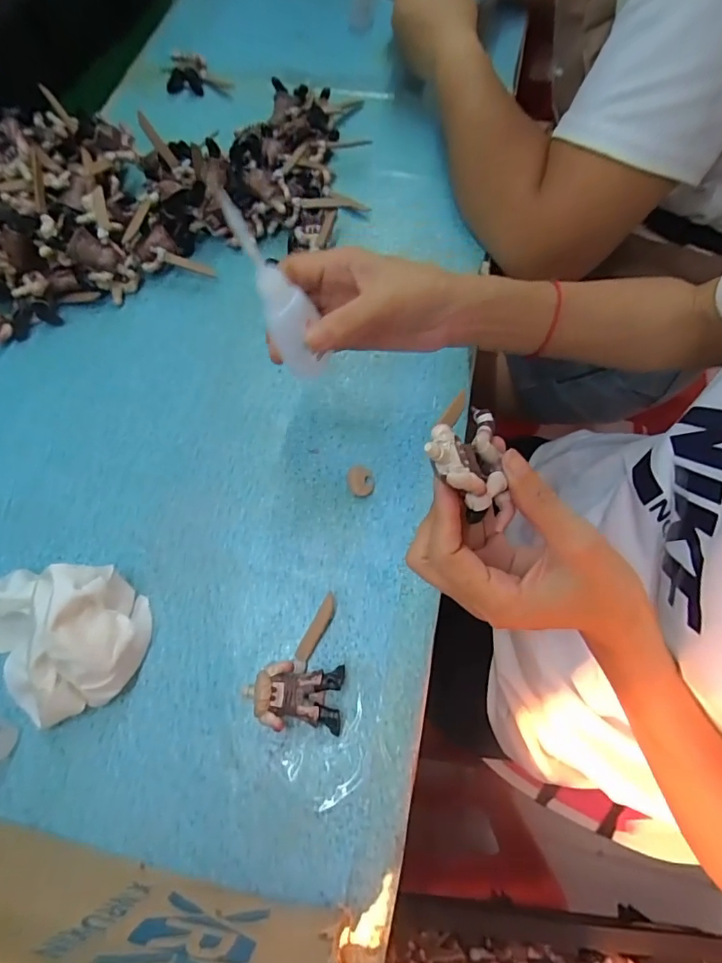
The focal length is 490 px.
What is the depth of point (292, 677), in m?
0.285
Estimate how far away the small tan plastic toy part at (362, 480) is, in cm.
35.7
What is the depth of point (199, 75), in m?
0.507
